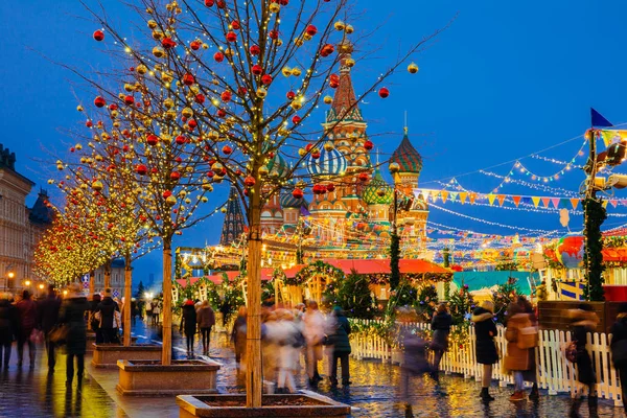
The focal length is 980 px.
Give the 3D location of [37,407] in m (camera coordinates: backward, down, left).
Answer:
(-13.24, 2.69, 3.75)

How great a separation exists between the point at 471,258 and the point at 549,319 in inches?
2214

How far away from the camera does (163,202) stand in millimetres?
16188

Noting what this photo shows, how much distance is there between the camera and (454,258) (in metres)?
72.3

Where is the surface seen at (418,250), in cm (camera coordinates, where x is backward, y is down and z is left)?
(-6881, 291, -741)

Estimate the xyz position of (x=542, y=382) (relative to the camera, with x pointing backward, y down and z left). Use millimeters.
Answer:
(-16844, 3004, -3960)

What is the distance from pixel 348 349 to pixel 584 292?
4623mm

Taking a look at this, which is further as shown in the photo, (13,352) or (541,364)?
(13,352)

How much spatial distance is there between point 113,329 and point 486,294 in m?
19.4

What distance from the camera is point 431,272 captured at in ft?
128

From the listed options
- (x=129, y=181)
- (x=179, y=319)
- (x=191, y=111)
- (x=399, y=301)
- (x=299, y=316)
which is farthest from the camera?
(x=179, y=319)

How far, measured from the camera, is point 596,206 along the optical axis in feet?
60.0

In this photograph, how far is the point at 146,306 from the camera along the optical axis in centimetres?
5575

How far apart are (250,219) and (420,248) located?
64.3 metres

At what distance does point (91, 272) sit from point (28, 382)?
19606 mm

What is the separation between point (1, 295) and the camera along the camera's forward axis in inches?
791

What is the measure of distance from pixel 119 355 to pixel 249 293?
1076 centimetres

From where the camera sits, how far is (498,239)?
60125 mm

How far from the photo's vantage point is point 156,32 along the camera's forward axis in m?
10.1

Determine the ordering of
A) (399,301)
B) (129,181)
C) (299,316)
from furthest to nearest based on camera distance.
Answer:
(399,301), (299,316), (129,181)

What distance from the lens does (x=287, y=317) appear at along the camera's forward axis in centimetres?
1603

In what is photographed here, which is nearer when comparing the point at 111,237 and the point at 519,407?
the point at 519,407
